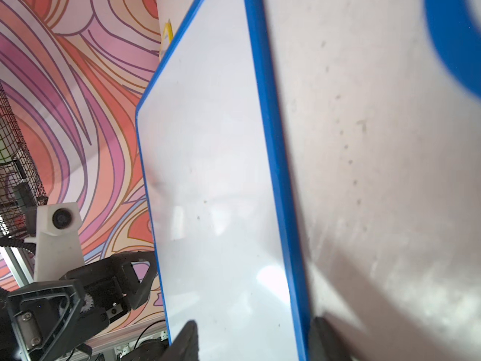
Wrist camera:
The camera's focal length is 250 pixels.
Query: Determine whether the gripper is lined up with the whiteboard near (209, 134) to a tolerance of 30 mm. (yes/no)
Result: no
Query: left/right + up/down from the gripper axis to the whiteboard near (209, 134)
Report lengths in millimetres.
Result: left 27 mm and up 53 mm
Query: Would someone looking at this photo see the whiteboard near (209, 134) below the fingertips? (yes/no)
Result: no
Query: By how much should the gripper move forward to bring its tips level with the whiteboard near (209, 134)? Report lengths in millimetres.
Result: approximately 73 mm
